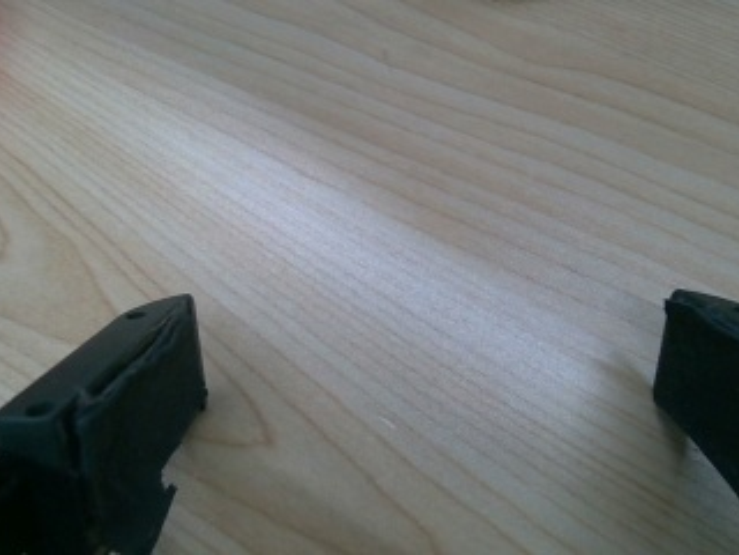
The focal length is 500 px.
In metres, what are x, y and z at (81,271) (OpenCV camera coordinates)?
(-0.066, -0.001, 0.117)

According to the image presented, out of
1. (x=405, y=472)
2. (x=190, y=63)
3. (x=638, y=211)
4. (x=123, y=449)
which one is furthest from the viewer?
(x=190, y=63)

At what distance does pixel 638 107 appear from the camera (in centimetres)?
13.3

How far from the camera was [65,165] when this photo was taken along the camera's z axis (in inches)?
5.12

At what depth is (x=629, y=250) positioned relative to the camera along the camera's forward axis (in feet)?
0.37

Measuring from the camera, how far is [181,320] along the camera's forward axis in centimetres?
8.0

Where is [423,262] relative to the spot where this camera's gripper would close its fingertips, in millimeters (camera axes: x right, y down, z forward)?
(0, -10, 3)

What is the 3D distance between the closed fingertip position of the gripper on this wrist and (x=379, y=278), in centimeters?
1.2

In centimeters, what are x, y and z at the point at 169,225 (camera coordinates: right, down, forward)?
(-4.7, -1.2, 12.1)

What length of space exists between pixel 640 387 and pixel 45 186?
146mm

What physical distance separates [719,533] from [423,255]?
78 millimetres

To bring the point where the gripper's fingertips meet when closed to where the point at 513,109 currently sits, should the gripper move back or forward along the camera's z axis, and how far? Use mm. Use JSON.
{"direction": "forward", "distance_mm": 22}

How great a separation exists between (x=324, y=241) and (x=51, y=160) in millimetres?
75

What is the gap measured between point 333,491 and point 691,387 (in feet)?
0.21

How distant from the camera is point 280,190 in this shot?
12.5cm

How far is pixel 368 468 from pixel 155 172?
8.9 cm

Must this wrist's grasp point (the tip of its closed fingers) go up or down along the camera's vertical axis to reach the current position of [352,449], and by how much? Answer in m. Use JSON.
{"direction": "down", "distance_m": 0.027}

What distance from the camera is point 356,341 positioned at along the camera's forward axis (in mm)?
107

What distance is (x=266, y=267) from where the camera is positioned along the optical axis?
11.6 cm

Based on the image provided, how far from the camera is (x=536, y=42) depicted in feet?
0.48

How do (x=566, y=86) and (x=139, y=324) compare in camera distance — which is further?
(x=566, y=86)

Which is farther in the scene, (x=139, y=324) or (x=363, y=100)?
(x=363, y=100)

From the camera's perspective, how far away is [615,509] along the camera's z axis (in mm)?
91

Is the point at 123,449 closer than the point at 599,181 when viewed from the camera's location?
Yes

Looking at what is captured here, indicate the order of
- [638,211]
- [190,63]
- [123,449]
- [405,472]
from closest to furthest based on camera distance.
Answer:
[123,449] → [405,472] → [638,211] → [190,63]

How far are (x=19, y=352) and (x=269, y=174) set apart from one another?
67 millimetres

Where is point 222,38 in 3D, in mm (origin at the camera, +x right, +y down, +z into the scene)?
(-43, -71, 150)
